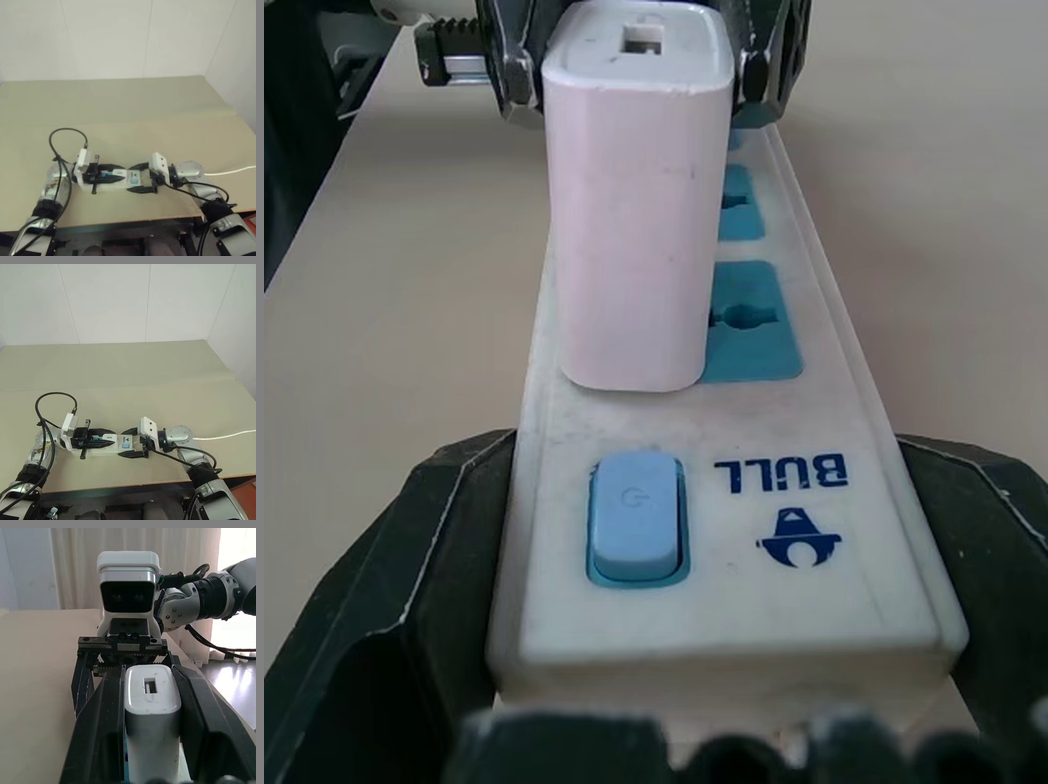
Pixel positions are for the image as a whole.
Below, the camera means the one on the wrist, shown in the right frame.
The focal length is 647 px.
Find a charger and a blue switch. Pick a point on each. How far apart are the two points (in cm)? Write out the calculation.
Charger: at (633, 196), depth ≈ 7.9 cm
Blue switch: at (637, 518), depth ≈ 8.0 cm
Offset in the image plane ≈ 4.0 cm
Depth offset = 8.0 - 7.9 = 0.1 cm
Distance = √(offset in the image plane² + depth offset²) = √(4.0² + 0.1²) = 4.0 cm
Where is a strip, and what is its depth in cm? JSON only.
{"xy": [712, 539], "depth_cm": 8.2}
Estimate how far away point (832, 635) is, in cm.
7.3
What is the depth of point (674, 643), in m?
0.072
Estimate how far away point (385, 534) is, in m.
0.067
